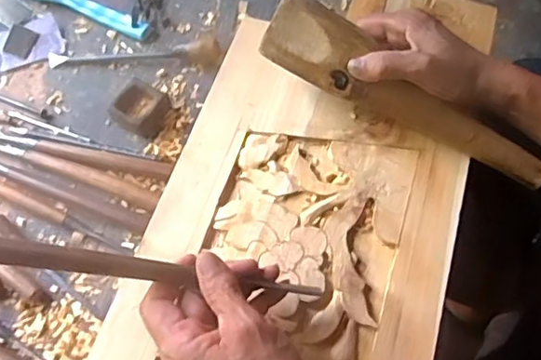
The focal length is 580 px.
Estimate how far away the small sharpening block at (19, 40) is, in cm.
65.3
